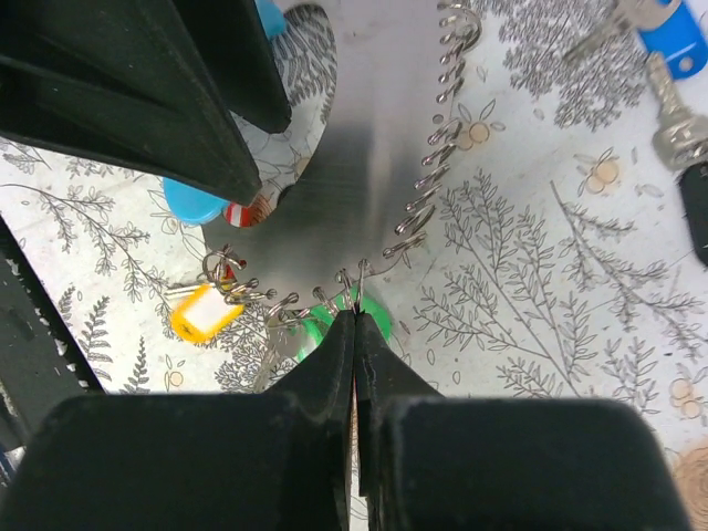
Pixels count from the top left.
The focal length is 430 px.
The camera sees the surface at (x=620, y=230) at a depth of 0.196 meters.
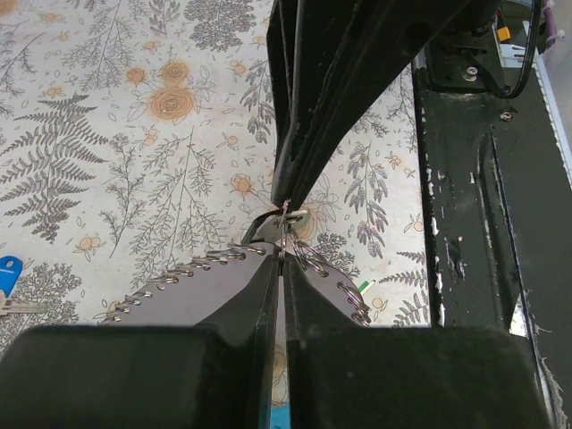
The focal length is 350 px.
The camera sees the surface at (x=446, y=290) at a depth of 0.255 meters.
